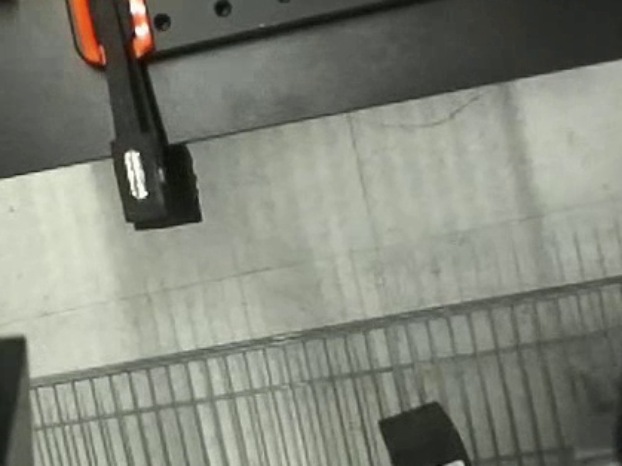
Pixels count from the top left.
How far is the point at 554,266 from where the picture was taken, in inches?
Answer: That's 47.0 in.
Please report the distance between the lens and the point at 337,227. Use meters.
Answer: Roughly 1.216 m.
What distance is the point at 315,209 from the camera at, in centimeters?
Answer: About 121.8 cm from the camera.
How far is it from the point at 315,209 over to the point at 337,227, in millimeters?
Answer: Estimated: 31 mm.
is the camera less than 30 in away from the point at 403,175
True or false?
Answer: false
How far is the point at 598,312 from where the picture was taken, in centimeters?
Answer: About 117.7 cm.
